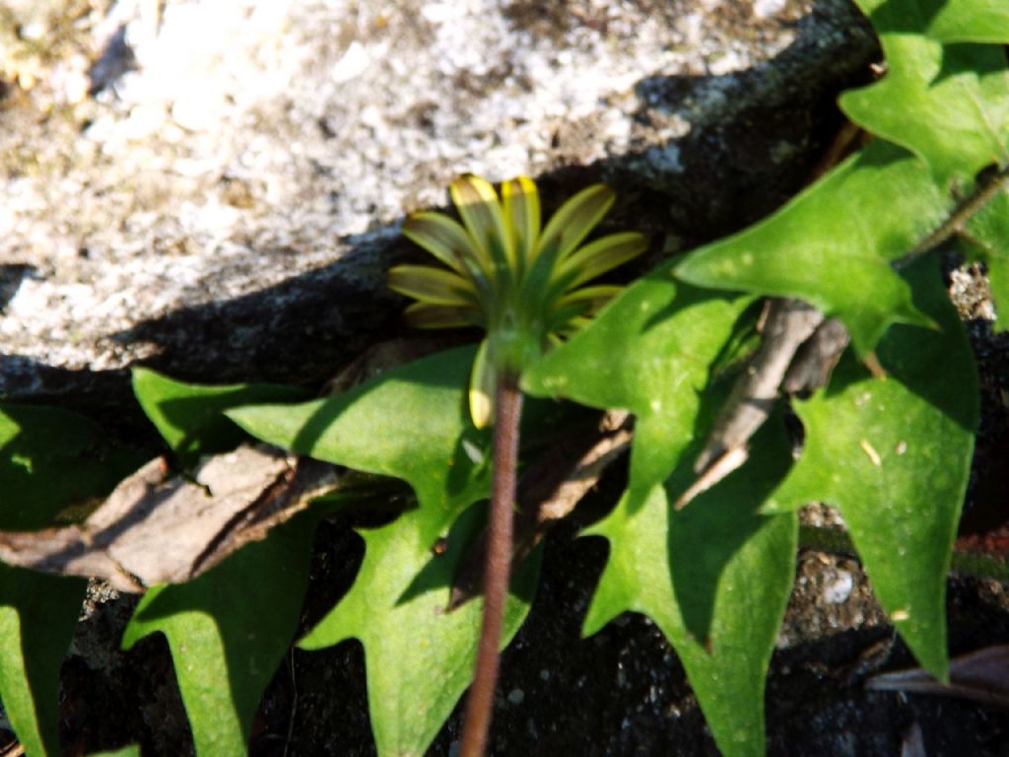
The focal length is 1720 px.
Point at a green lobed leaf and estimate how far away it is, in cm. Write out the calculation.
Pixel: (899, 462)
Opposite edges: (914, 265), (914, 653)
Size in pixels = 653 - 265 = 388 px
True size: about 4.0 cm
Distance = focal length * true size / size in pixels = 1720 * 4.0 / 388 = 17.7 cm
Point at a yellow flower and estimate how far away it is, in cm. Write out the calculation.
Pixel: (509, 272)
Opposite edges: (411, 323), (637, 233)
Size in pixels = sqrt((637 - 411)^2 + (323 - 233)^2) = 243 px
True size: about 2.7 cm
Distance = focal length * true size / size in pixels = 1720 * 2.7 / 243 = 19.1 cm
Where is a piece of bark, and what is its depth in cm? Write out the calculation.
Pixel: (549, 497)
Opposite edges: (448, 607), (628, 414)
Size in pixels = sqrt((628 - 448)^2 + (607 - 414)^2) = 264 px
True size: about 3.0 cm
Distance = focal length * true size / size in pixels = 1720 * 3.0 / 264 = 19.5 cm
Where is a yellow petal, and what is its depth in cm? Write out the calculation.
Pixel: (484, 219)
Opposite edges: (463, 175), (506, 268)
Size in pixels = sqrt((506 - 463)^2 + (268 - 175)^2) = 102 px
True size: about 1.1 cm
Distance = focal length * true size / size in pixels = 1720 * 1.1 / 102 = 18.5 cm
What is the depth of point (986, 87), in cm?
17.8
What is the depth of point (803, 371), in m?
0.180
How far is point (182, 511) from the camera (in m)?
0.194
